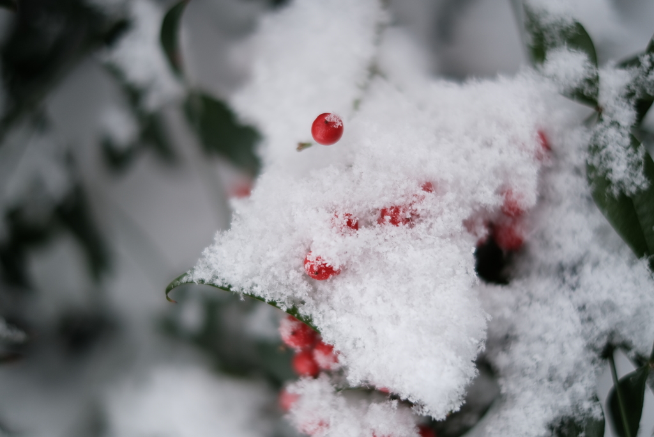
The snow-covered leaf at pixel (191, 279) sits 3.8in from the camera.
